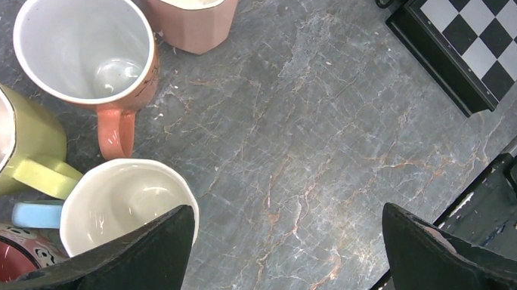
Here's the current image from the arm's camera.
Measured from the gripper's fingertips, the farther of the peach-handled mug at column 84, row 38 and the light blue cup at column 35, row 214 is the peach-handled mug.
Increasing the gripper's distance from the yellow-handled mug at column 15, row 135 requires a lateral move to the right.
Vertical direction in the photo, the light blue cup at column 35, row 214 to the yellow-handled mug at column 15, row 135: up.
